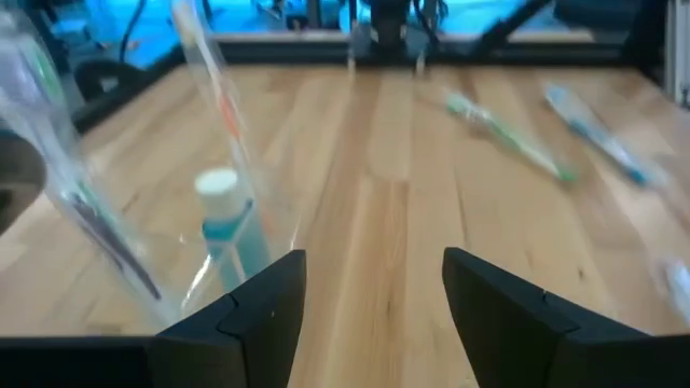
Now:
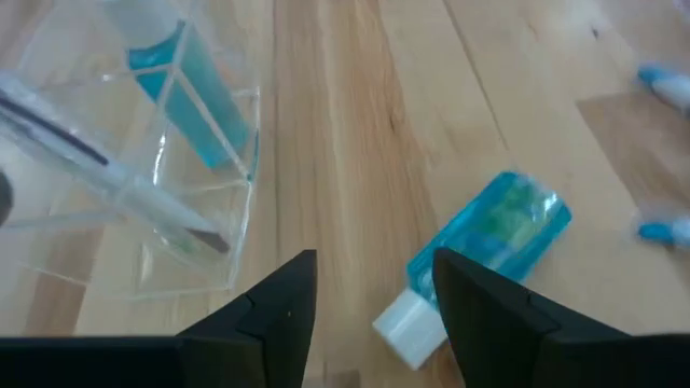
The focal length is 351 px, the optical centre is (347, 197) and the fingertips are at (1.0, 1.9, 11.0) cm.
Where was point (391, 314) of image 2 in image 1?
out of view
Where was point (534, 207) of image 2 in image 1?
out of view
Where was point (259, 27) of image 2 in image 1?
[309, 191]
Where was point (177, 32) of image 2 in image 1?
[242, 215]
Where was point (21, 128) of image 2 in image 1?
[116, 262]
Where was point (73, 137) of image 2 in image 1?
[145, 273]
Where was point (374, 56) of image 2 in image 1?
[392, 243]
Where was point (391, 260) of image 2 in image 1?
out of view
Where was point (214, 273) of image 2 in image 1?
out of view
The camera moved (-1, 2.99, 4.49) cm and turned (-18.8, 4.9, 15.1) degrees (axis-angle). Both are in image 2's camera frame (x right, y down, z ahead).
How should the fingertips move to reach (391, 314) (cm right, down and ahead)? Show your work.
Same point in image 1: out of view, so can't triangulate
Estimated depth ~ 12.8 cm
Right of the camera = (x - centre x) * depth / focal length = (391 - 347) * 12.8 / 351 = 1.6 cm
Down from the camera = (y - centre y) * depth / focal length = (314 - 197) * 12.8 / 351 = 4.3 cm
Offset = (right, down, depth) - fingertips = (1.6, 4.3, 12.8) - (1.0, 1.9, 11.0) = (0.6, 2.4, 1.8) cm
Between the fingers? no
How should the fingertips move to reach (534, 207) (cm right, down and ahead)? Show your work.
Same point in image 1: out of view, so can't triangulate
Estimated depth ~ 13.8 cm
Right of the camera = (x - centre x) * depth / focal length = (534 - 347) * 13.8 / 351 = 7.4 cm
Down from the camera = (y - centre y) * depth / focal length = (207 - 197) * 13.8 / 351 = 0.4 cm
Offset = (right, down, depth) - fingertips = (7.4, 0.4, 13.8) - (1.0, 1.9, 11.0) = (6.4, -1.5, 2.8) cm
Between the fingers? no
